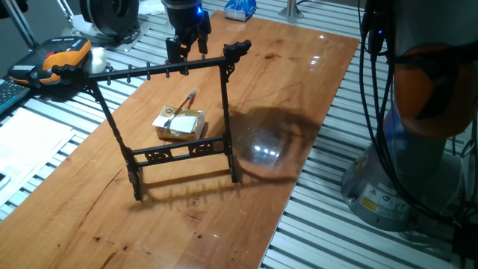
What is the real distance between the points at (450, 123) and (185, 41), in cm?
53.1
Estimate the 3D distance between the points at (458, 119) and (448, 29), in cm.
12.6
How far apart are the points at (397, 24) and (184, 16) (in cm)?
41.0
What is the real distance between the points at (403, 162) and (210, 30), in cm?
52.2
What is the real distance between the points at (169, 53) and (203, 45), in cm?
12.4
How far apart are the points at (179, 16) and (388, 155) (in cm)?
50.2
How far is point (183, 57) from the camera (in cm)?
76.7
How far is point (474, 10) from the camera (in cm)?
43.4
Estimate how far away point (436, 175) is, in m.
0.65
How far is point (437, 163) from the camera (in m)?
0.65
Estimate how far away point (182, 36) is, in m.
0.74
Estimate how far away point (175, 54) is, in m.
0.74
